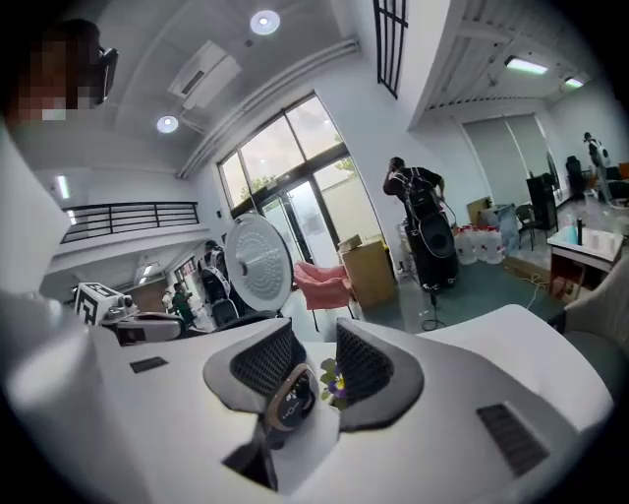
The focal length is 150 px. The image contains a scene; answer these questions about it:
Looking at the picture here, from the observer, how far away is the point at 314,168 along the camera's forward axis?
9.975ft

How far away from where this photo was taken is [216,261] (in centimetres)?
170.8

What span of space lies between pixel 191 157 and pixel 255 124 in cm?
209.8

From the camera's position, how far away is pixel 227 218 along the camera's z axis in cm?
374.4

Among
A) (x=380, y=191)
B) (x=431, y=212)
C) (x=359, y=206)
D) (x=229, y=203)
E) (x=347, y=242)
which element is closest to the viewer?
(x=431, y=212)

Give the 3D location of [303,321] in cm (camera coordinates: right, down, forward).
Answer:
(-17.3, 116.1, 211.2)

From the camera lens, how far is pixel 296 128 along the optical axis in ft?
9.85

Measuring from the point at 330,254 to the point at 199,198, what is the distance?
172.13 inches

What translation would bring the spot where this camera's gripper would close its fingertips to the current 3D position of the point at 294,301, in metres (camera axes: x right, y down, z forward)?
(-0.419, 1.141, 2.900)

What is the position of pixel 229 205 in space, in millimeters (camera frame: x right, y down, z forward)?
(-2475, -1164, 3904)

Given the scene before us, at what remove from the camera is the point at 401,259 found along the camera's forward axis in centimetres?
254.9

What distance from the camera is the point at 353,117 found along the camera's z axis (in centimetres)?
237.0

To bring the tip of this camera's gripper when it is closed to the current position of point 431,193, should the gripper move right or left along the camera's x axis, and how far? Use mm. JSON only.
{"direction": "right", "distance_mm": 1203}

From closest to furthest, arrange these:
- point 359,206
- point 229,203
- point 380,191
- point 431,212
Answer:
1. point 431,212
2. point 380,191
3. point 359,206
4. point 229,203

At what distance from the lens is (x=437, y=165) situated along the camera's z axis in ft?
6.66

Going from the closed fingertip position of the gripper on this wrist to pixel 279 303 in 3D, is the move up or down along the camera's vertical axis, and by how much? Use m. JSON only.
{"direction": "down", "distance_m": 0.088}

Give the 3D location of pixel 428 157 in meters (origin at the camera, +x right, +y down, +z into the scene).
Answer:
(2.053, -1.578, 2.065)

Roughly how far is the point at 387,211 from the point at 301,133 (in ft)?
8.63

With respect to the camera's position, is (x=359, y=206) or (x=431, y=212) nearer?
(x=431, y=212)

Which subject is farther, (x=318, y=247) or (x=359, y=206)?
(x=318, y=247)

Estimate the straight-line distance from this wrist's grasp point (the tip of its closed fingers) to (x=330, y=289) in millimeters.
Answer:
1604

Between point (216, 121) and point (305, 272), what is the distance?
4610 mm

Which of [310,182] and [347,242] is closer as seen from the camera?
[347,242]

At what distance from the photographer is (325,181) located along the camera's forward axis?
306.1 cm

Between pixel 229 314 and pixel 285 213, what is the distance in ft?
8.11

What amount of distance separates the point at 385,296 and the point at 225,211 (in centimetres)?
426.3

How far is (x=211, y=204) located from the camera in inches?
147.48
